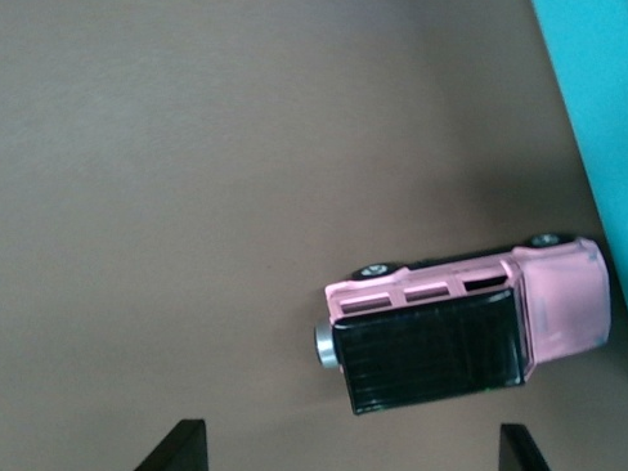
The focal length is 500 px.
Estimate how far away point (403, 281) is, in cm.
19.1
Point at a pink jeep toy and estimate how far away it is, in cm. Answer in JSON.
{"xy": [457, 326], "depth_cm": 17.8}
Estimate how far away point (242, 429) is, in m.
0.23
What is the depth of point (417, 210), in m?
0.21
